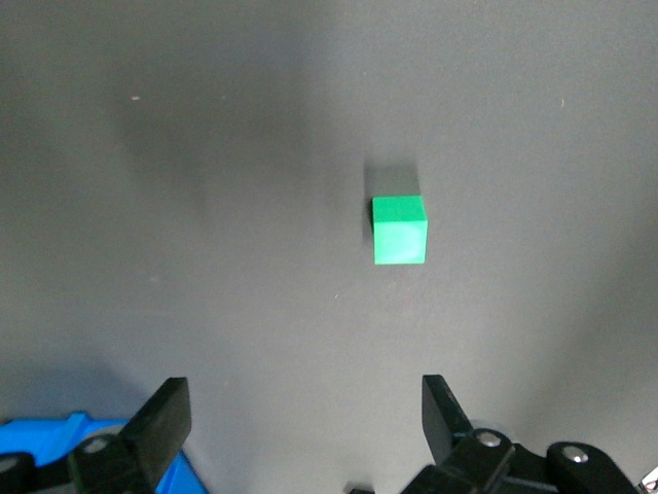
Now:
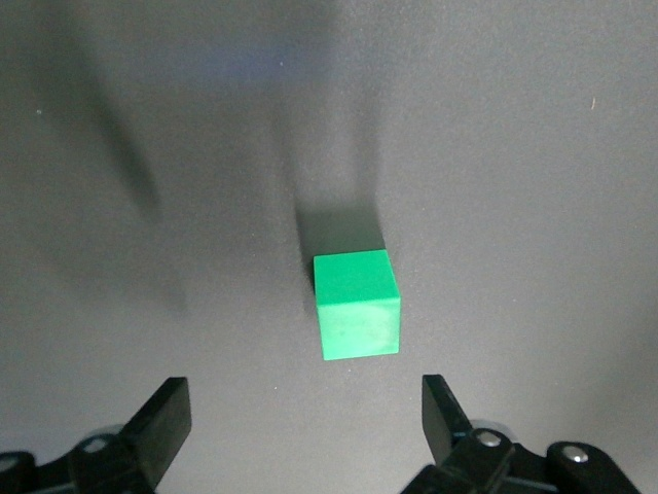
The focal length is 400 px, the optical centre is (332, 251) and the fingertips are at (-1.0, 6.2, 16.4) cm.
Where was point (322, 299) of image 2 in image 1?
[377, 220]
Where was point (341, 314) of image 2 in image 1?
[388, 230]
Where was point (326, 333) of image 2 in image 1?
[377, 244]
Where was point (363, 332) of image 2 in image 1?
[402, 245]
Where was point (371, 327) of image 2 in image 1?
[407, 242]
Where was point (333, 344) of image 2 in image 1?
[382, 252]
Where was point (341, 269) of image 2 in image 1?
[391, 203]
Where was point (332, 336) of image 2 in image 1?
[381, 246]
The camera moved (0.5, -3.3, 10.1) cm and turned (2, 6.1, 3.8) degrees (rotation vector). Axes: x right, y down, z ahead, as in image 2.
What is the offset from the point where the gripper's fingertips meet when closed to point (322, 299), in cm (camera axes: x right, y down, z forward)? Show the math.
Same point in image 1: (377, 220)
Lens distortion: small
With the camera's turn undone = (377, 220) rotated by (-2, -6.1, -3.8) degrees = (333, 233)
Disparity in y = 233 − 299 = -66 px
Pixels from centre = 233 − 251 = -18 px
Depth = (focal length × move down − pixels from centre × move ahead) ÷ disparity = (400 × (-3.3) − (-18) × 10.1) ÷ (-66) = (-1320 − (-181.8)) ÷ (-66) = -1138.2 ÷ (-66) = 17.2 cm
Right of the camera = (x − centre x) × depth ÷ focal length = (322 − 332) × 17.2 ÷ 400 = -0.4 cm
Down from the camera = (y − centre y) × depth ÷ focal length = (299 − 251) × 17.2 ÷ 400 = 2.1 cm
Offset = (right, down, depth) − fingertips = (-0.4, 2.1, 17.2) − (-1.0, 6.2, 16.4) = (0.6, -4.1, 0.8) cm
Is that point where the fingertips would close? no
